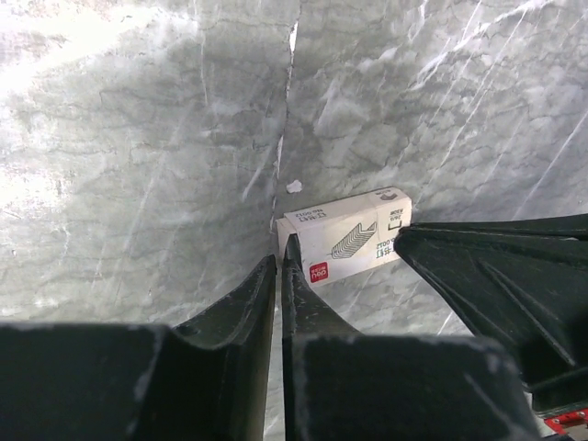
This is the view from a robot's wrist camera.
Seen from the camera, the small cream box at 344,236 lies at a depth of 6.0 inches.
Seen from the camera, the spot at 129,152 lies at a depth of 4.9 inches.
Seen from the camera, the spot at 87,26 lies at a depth of 4.2 inches.
Seen from the camera, the spot at 127,185 lies at a depth of 5.1 inches.
Seen from the camera, the spot at 163,169 lies at a depth of 5.2 inches.
